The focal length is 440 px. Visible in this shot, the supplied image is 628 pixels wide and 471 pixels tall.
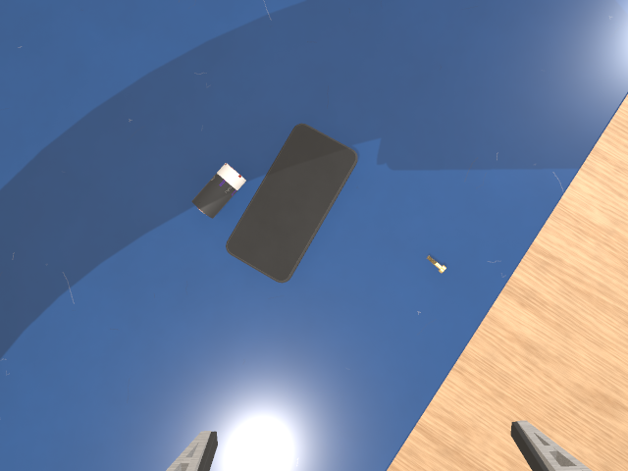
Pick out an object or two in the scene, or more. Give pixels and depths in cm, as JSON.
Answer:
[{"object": "phone", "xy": [291, 202], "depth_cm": 43.1}, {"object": "bolt", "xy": [437, 265], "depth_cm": 41.7}, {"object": "battery", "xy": [219, 190], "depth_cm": 42.0}]

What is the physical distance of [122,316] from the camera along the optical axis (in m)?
0.443

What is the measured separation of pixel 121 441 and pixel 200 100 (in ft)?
1.133

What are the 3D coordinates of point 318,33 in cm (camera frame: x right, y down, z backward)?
(0.5, -20.7, -45.3)

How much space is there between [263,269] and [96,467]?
249 millimetres

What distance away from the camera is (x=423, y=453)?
1.155 metres

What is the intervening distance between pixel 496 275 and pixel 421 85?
20.1cm

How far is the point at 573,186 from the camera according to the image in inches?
46.71

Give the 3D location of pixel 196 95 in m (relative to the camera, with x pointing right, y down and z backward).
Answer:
(-0.120, -0.144, -0.457)

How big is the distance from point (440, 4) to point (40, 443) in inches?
23.20

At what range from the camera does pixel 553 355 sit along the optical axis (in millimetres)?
1151

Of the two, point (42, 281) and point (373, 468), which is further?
point (42, 281)

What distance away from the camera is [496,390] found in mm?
1155

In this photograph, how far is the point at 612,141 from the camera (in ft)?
3.900

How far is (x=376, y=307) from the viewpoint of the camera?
0.423m

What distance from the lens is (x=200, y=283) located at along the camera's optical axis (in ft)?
1.441

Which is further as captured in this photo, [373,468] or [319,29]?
[319,29]
